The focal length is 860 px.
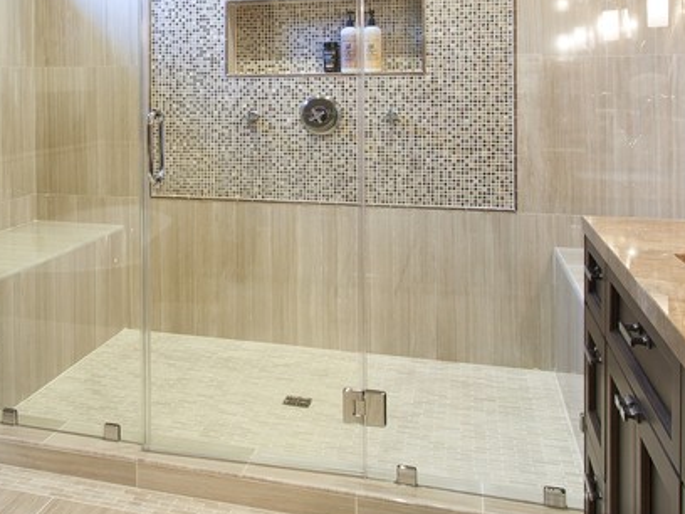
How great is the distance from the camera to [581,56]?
3466 mm

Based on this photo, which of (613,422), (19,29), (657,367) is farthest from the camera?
(19,29)

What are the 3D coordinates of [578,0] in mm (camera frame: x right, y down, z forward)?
(869, -981, 3442)

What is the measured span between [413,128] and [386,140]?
0.48 ft

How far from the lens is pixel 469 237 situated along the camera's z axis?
11.4 ft

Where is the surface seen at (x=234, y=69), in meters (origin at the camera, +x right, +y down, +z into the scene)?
(-0.43, -0.74, 3.35)

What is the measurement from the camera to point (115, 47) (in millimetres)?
2878

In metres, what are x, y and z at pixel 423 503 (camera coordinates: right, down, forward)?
(0.21, 0.70, 2.65)

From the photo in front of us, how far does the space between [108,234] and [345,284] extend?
896mm

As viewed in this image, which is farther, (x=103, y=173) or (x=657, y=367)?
(x=103, y=173)

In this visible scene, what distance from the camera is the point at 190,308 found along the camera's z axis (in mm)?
3324

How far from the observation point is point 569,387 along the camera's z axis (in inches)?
125

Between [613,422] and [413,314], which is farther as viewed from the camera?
[413,314]

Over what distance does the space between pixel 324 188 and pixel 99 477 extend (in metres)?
1.33

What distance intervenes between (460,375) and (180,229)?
117 cm

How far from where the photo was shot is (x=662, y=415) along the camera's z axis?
149 centimetres

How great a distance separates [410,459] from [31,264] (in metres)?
1.45

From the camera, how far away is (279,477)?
8.97ft

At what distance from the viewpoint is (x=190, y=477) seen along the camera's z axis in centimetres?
276

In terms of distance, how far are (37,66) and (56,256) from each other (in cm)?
69

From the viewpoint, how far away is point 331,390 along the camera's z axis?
3058 millimetres

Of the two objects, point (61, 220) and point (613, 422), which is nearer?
point (613, 422)

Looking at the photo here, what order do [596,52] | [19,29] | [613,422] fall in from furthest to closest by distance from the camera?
[596,52], [19,29], [613,422]
